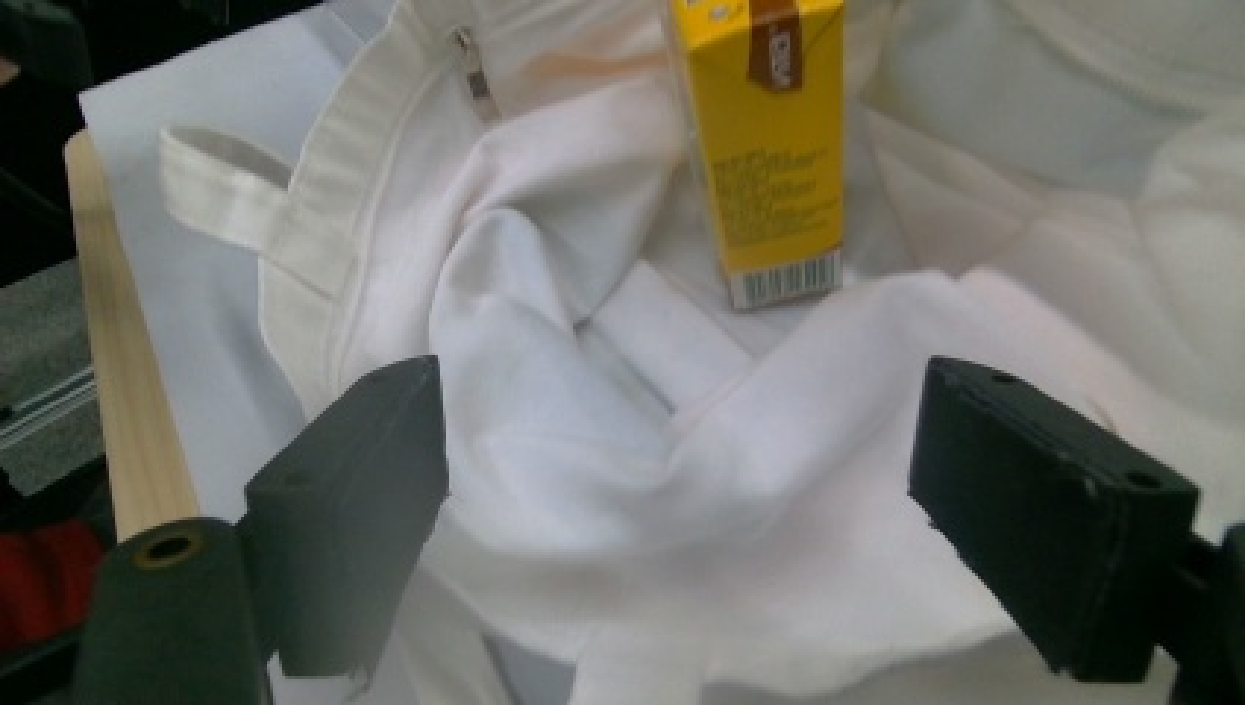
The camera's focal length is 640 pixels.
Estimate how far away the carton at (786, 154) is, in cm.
19.1
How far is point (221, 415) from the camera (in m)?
0.245
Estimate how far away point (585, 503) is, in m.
0.149
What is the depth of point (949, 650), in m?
0.116
